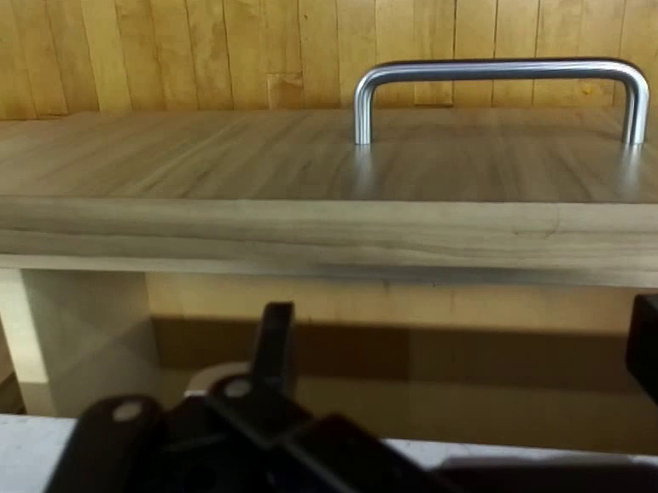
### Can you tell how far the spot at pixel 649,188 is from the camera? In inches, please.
It's about 7.2 inches away.

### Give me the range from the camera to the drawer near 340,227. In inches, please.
7.2 inches from the camera.

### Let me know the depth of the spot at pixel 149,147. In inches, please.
Looks like 9.7 inches.

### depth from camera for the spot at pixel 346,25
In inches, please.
The spot at pixel 346,25 sits about 35.7 inches away.

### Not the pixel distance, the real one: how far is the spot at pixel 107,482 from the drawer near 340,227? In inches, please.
Best guess: 4.1 inches.

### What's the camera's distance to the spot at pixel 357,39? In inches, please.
35.9 inches.

